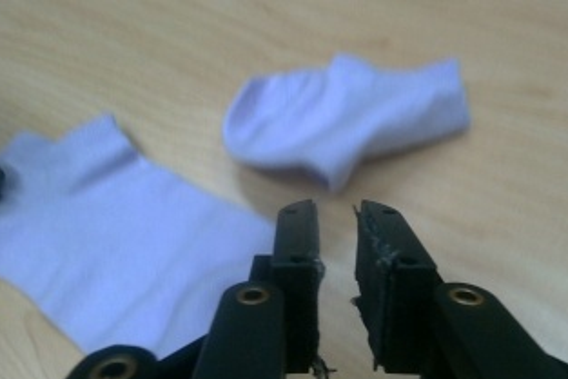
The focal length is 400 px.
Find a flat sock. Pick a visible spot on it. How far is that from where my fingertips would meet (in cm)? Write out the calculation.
Where the fingertips would meet: pixel (328, 240), depth ≈ 11.2 cm
Flat sock: pixel (113, 236), depth ≈ 17.8 cm
Forward = object depth - fingertip depth = 17.8 - 11.2 = 6.6 cm
Right of the fingertips ≈ -9.2 cm
Down from the fingertips ≈ 0.2 cm
Total distance = √(forward² + right² + down²) = √(6.6² + (-9.2)² + 0.2²) = 11.3 cm
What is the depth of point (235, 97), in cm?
22.3
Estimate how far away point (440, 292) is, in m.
0.073
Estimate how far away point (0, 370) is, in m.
0.156
